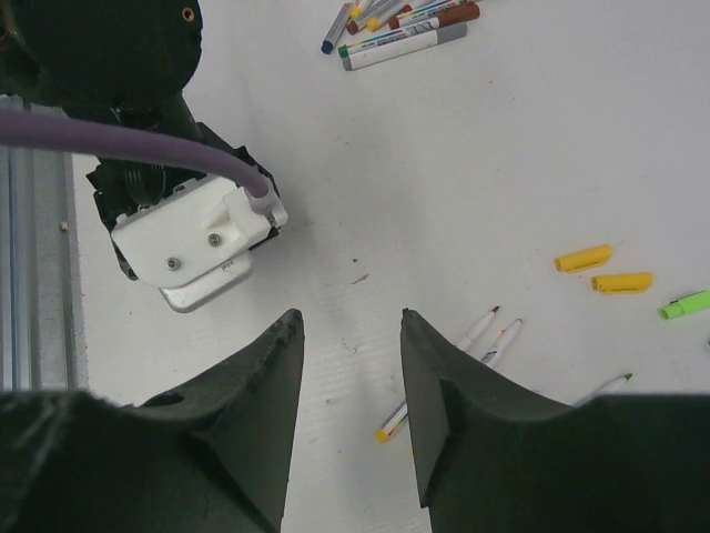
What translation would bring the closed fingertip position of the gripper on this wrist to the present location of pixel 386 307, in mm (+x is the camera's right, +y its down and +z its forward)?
(25, 12, 194)

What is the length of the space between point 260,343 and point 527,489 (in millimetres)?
74

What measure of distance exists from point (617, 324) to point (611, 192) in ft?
0.37

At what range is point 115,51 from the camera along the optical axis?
143 mm

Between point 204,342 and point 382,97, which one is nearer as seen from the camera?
point 204,342

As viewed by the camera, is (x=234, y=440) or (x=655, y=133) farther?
(x=655, y=133)

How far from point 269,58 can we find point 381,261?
23.6cm

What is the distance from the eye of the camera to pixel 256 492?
79 millimetres

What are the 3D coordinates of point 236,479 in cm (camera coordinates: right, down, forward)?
(-1.8, 3.2, 6.6)

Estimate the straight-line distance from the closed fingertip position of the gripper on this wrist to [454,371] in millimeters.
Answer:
62

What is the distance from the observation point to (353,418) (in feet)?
1.05

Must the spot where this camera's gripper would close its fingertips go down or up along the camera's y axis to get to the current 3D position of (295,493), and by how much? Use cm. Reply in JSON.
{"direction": "down", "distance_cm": 14.4}

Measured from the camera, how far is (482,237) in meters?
0.35

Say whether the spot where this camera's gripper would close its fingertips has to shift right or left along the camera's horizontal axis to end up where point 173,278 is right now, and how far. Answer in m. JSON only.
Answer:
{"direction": "left", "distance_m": 0.076}

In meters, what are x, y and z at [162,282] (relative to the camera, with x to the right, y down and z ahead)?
(-0.082, 0.005, 0.181)

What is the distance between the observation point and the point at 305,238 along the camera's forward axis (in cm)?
36.4

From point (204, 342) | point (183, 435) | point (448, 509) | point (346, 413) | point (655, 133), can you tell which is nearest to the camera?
point (183, 435)

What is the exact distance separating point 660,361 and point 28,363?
49.7 centimetres

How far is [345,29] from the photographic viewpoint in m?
0.42

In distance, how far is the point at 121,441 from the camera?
0.131 feet

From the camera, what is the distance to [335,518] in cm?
30.3

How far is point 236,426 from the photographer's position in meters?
0.07

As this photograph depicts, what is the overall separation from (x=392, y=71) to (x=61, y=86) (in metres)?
0.32

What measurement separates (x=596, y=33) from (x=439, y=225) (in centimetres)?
24.7

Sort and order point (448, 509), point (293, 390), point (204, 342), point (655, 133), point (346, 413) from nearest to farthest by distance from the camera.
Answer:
point (448, 509), point (293, 390), point (346, 413), point (204, 342), point (655, 133)

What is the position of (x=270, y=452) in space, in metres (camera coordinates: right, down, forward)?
(-0.018, 0.039, 0.091)

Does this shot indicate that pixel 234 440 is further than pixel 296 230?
No
